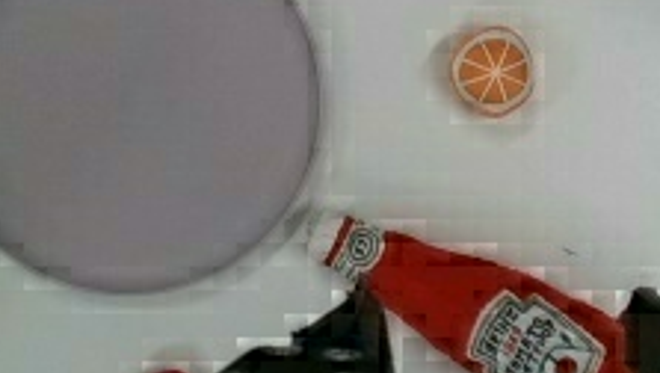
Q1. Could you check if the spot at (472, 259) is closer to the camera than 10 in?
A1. No.

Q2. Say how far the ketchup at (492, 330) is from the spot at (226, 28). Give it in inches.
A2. 9.9

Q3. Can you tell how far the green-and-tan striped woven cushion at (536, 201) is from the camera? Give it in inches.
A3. Not in frame.

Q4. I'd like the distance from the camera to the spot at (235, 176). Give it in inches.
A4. 22.7

